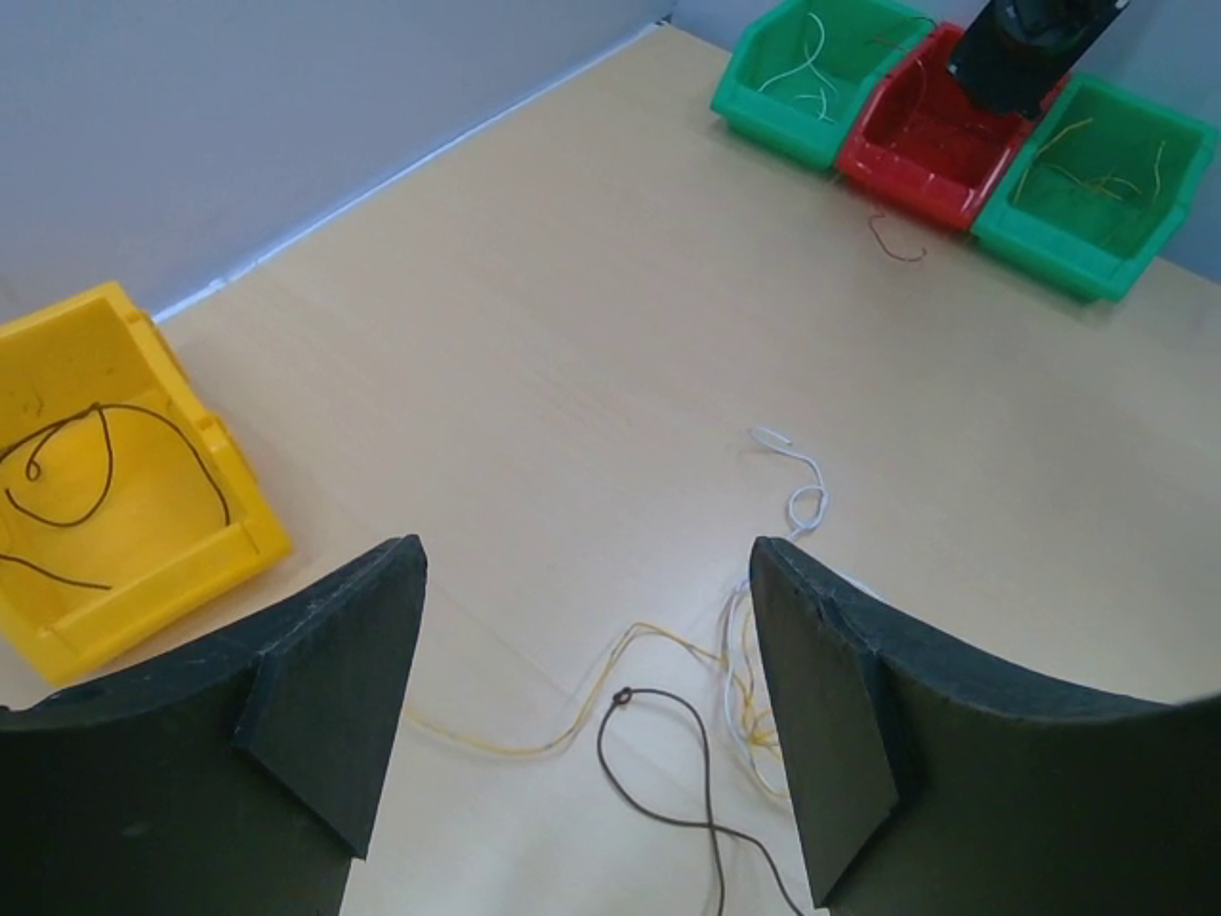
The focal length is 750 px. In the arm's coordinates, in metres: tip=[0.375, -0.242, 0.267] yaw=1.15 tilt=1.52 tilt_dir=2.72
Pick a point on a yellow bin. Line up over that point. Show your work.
Yellow bin: at (138, 516)
Spot straight below the gripper: (575, 816)
Gap right in the picture ≈ -0.247 m
Gap up in the picture ≈ 0.149 m
Picture right, in the arm's axes = (cos(yaw), sin(yaw)) = (cos(1.15), sin(1.15)) = (0.408, 0.913)
Picture up, in the arm's axes = (-sin(yaw), cos(yaw)) = (-0.913, 0.408)
Move = gap right × picture right + gap up × picture up = -0.247 × (0.408, 0.913) + 0.149 × (-0.913, 0.408) = (-0.237, -0.165) m
New position = tip + move = (0.375, -0.242) + (-0.237, -0.165) = (0.138, -0.407) m
Length of the move = √((-0.237)² + (-0.165)²) = 0.289 m
Lined up before moving (within 0.02 m)? 0.289 ≥ 0.02, so no
